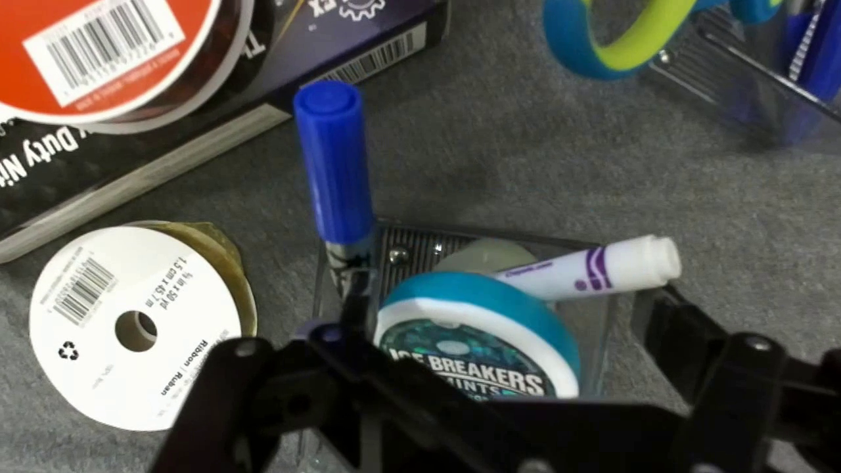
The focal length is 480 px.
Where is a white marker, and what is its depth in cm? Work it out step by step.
Position in the image: (577, 272)
Endpoints: (583, 250), (592, 295)
Span in pixels = √((592 - 583)² + (295 - 250)²) = 46 px
True span ≈ 1.4 cm
Distance = focal length × true span / span in pixels = 480 × 1.4 / 46 = 14.6 cm
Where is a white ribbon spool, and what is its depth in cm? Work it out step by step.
Position in the image: (98, 328)
Endpoints: (61, 395), (216, 229)
Span in pixels = √((216 - 61)² + (395 - 229)²) = 227 px
True span ≈ 10.7 cm
Distance = focal length × true span / span in pixels = 480 × 10.7 / 227 = 22.6 cm
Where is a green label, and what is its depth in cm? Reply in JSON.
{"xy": [460, 348], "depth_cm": 15.3}
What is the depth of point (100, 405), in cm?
23.2
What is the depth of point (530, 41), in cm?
21.9
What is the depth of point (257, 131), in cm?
21.2
